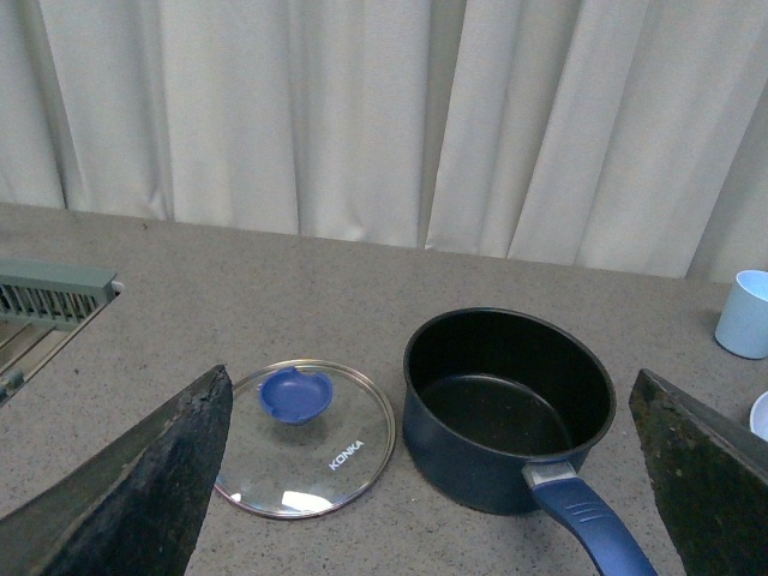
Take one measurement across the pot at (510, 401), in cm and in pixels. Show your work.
Actual size ~ 14.6 cm
Edges: (422, 472), (608, 430)
Size in the image = sqrt((608 - 422)**2 + (472 - 430)**2) = 191 px
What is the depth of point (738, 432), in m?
0.08
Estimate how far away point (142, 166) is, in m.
0.72
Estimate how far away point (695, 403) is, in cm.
8.6
